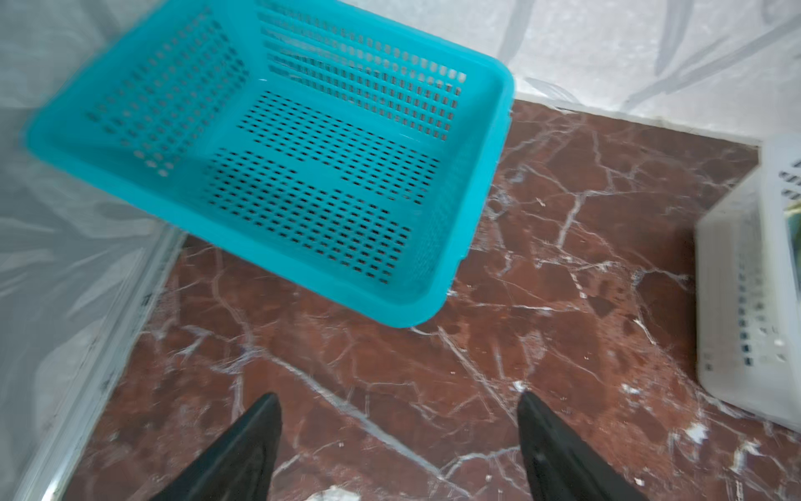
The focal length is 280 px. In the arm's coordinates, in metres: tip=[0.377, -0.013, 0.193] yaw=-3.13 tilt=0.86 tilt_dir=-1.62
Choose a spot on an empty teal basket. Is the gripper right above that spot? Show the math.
Empty teal basket: pixel (477, 173)
Going straight down, the gripper lands at: (381, 388)
Offset right in the image ≈ 0.072 m
Offset up in the image ≈ 0.152 m
Image right, in the arm's axes = (cos(yaw), sin(yaw)) = (cos(-3.13), sin(-3.13)) = (-1.000, -0.012)
Image up, in the arm's axes = (-sin(yaw), cos(yaw)) = (0.012, -1.000)
Move = offset right × image right + offset up × image up = 0.072 × (-1.000, -0.012) + 0.152 × (0.012, -1.000) = (-0.070, -0.153) m
Goal = tip + move = (0.377, -0.013) + (-0.070, -0.153) = (0.307, -0.166) m
Distance to move = √((-0.070)² + (-0.153)²) = 0.168 m
Lined up (within 0.02 m)? 0.168 ≥ 0.02, so no
